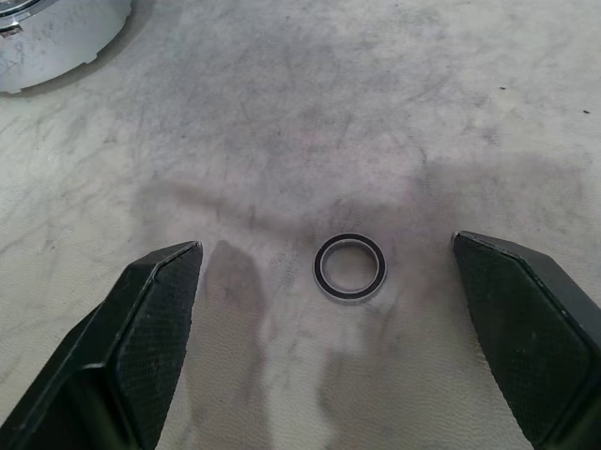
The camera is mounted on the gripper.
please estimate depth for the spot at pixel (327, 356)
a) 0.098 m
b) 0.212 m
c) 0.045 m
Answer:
a
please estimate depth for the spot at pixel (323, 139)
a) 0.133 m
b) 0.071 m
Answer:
a
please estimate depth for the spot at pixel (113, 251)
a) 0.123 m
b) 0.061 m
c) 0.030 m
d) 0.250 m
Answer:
a
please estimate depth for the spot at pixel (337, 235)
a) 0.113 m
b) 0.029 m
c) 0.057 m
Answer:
a
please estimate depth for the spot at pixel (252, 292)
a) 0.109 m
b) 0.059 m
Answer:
a
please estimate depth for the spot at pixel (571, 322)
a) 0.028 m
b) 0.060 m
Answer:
b
